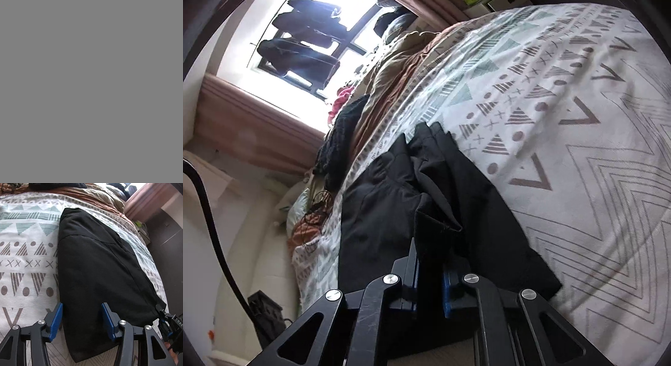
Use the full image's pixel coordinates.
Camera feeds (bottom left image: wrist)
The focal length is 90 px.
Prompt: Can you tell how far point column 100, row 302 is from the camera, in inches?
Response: 5.1 in

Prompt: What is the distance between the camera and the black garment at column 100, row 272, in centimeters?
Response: 15.0 cm

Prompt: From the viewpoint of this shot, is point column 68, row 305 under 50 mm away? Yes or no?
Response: no

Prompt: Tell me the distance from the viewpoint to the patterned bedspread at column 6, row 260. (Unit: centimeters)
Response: 12.1 cm

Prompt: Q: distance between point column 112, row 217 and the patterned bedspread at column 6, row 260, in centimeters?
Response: 64.6 cm

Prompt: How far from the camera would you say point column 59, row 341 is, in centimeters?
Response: 11.2 cm

